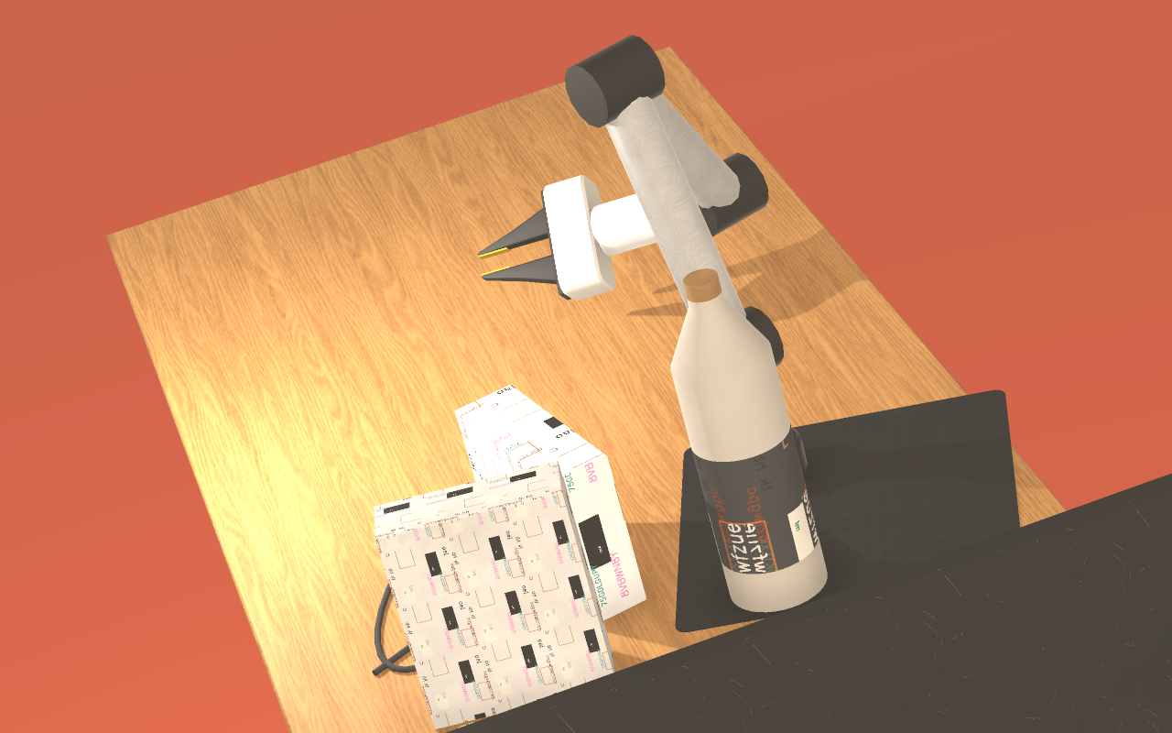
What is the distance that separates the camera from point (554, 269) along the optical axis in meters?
3.588

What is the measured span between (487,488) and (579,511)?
0.128 metres

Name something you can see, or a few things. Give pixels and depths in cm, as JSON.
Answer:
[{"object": "bottle", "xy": [745, 454], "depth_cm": 307.7}]

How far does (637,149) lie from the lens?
323.6cm

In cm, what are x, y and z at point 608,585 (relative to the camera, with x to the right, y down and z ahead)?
(2.0, 19.4, 319.6)

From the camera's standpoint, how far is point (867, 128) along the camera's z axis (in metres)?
5.887

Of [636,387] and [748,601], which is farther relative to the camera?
[636,387]

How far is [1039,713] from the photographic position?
2.735 meters

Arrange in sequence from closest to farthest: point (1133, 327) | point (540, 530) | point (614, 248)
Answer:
point (540, 530) < point (614, 248) < point (1133, 327)

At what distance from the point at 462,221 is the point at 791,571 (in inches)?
39.11

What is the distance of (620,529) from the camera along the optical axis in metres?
3.182

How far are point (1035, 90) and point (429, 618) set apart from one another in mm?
2998

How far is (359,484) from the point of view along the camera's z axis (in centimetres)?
353.8

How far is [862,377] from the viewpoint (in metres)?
3.482

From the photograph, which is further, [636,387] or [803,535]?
[636,387]

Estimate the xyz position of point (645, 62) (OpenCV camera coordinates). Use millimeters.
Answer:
(53, -271, 3226)

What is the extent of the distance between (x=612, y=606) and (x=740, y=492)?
0.187 meters

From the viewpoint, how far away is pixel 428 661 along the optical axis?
3.086 meters
